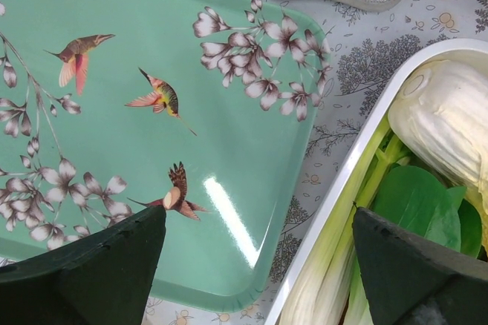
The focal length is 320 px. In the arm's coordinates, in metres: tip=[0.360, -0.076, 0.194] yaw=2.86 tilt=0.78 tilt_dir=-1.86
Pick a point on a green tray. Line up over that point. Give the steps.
Green tray: pixel (64, 153)
Spot straight below the gripper: (258, 175)
Offset right in the image ~ -0.196 m
Offset up in the image ~ 0.022 m
Image right, in the arm's axes = (cos(yaw), sin(yaw)) = (cos(2.86), sin(2.86)) = (-0.961, 0.278)
Image up, in the arm's axes = (-sin(yaw), cos(yaw)) = (-0.278, -0.961)
Move = offset right * image right + offset up * image up = -0.196 * (-0.961, 0.278) + 0.022 * (-0.278, -0.961) = (0.182, -0.076) m
New position = tip + move = (0.360, -0.076) + (0.182, -0.076) = (0.542, -0.152) m
Length of the move = sqrt(0.182**2 + (-0.076)**2) = 0.197 m
Lined up already (within 0.02 m)? 0.197 >= 0.02, so no
